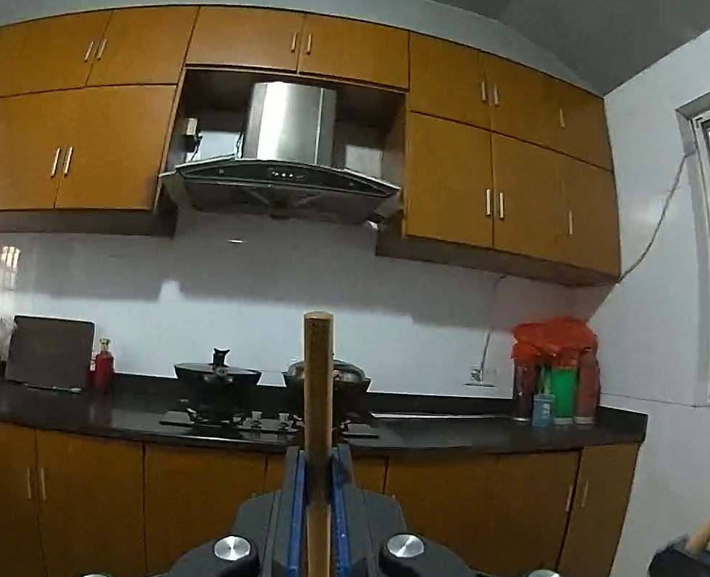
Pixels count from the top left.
### The spot at pixel (558, 463) or the spot at pixel (263, 484), farther from camera?
The spot at pixel (558, 463)

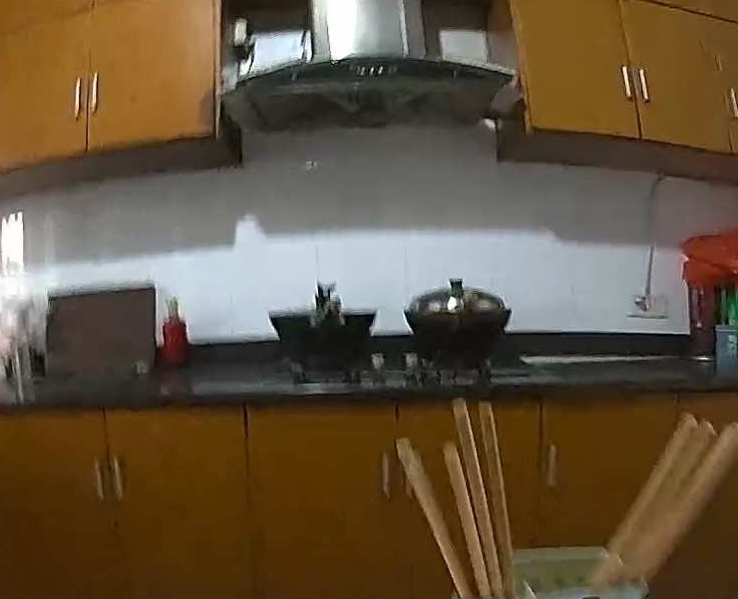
### The spot at pixel (550, 579) or the spot at pixel (734, 264), farther from camera?
The spot at pixel (734, 264)

